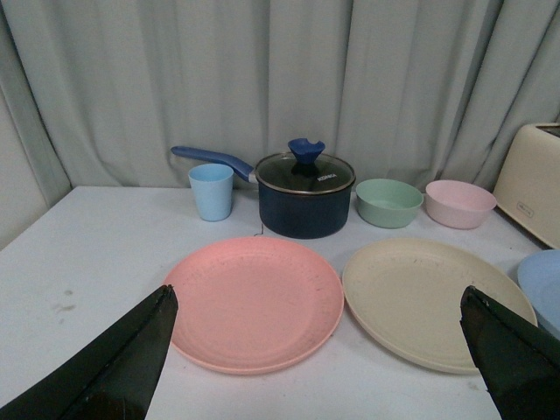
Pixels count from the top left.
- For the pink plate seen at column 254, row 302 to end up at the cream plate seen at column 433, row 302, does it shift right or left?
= right
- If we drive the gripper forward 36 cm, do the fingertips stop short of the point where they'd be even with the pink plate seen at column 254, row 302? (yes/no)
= No
